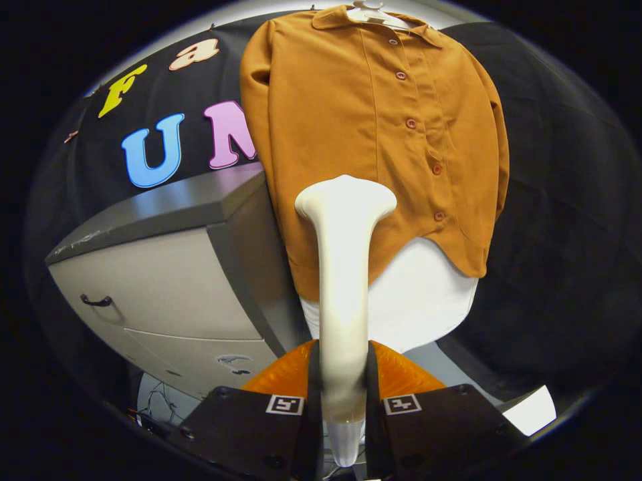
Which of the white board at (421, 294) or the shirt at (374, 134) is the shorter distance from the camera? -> the shirt
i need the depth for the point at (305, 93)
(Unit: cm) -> 22.0 centimetres
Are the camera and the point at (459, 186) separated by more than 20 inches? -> nope
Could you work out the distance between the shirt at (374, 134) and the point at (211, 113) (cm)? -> 72.5 centimetres
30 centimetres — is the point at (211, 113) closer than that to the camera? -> nope
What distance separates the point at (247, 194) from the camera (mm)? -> 189 millimetres
